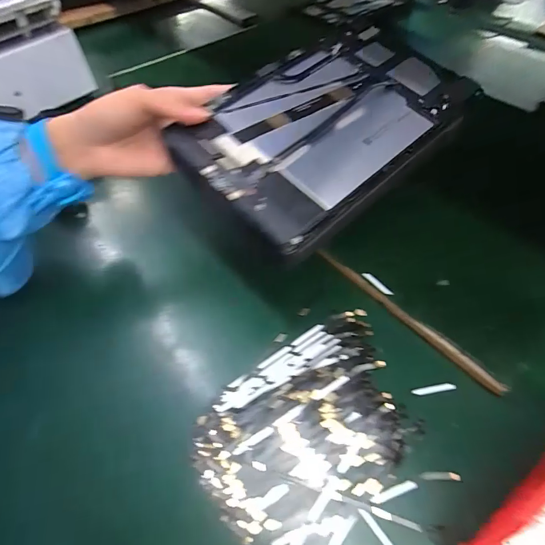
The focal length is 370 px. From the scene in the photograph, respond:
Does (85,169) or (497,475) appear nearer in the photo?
(497,475)

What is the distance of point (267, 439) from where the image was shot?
27.3cm

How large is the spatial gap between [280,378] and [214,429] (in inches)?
2.56

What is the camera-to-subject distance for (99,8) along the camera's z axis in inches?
31.10

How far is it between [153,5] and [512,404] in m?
1.023

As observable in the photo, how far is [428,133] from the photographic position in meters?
0.294

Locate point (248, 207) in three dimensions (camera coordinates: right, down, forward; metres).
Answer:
(-0.017, -0.046, 0.258)

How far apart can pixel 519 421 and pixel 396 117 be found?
0.255 meters

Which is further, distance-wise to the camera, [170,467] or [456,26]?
[456,26]

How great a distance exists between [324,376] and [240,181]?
0.552 feet

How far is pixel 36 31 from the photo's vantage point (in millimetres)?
494

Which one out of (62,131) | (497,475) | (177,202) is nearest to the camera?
(497,475)

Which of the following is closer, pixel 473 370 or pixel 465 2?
pixel 473 370

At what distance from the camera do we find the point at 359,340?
31.7 centimetres

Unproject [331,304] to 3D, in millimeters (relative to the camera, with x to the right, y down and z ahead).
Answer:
(56, 31, 347)

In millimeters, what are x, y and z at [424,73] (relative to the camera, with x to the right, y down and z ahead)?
(135, -176, 323)

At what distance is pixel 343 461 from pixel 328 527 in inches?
1.66

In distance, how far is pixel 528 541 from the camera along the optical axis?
0.219 metres

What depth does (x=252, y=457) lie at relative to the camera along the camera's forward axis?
10.52 inches

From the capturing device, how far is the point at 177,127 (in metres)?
0.291

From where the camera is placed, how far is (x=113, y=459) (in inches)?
12.26

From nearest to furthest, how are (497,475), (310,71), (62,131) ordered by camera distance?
(497,475) → (62,131) → (310,71)

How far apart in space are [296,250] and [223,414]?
0.144m
